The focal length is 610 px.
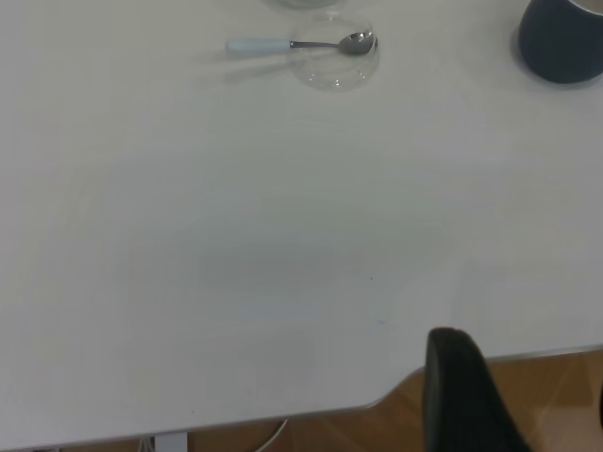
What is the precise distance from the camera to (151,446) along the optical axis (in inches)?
48.30

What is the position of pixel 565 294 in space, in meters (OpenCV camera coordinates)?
(0.211, 0.055, 0.489)

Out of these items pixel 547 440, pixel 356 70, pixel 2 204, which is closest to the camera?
pixel 2 204

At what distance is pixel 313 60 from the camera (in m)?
0.581

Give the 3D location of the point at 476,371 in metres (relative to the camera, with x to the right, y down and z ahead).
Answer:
(0.030, 0.025, 0.103)

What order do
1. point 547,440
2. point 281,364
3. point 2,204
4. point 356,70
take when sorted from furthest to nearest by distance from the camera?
point 547,440 > point 356,70 > point 2,204 > point 281,364

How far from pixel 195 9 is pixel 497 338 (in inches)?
16.36

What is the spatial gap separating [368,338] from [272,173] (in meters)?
0.165

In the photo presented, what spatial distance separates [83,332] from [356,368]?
0.690ft

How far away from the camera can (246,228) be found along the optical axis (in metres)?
0.510

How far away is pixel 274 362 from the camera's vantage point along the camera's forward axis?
46.4 cm

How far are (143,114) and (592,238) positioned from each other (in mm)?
403

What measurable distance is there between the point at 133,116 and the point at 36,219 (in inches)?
4.83

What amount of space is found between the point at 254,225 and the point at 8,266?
19.7 cm

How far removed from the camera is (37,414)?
44.7cm

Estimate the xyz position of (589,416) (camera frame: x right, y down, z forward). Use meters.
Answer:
(0.606, 0.402, 1.288)

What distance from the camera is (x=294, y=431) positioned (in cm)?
128.3

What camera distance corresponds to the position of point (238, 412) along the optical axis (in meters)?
0.449

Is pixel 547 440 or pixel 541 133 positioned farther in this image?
pixel 547 440

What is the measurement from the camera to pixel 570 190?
1.733ft

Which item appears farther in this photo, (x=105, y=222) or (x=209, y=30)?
(x=209, y=30)

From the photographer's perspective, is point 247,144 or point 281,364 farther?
point 247,144

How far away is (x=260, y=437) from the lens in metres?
1.281
